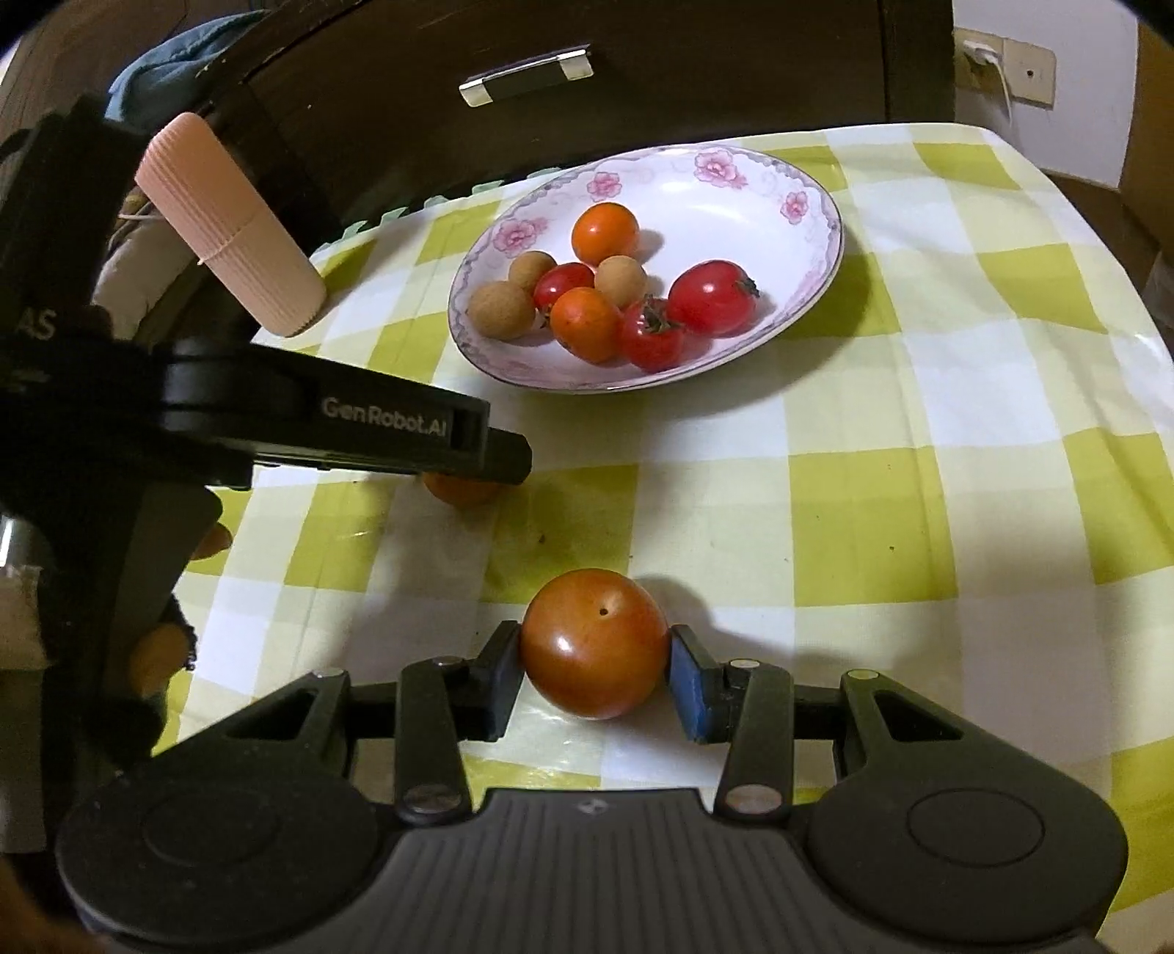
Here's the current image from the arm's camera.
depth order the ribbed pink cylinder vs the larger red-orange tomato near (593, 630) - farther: the ribbed pink cylinder
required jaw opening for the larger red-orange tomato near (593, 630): 0.037 metres
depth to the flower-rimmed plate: 0.250 metres
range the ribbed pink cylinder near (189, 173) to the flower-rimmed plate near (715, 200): 0.313 metres
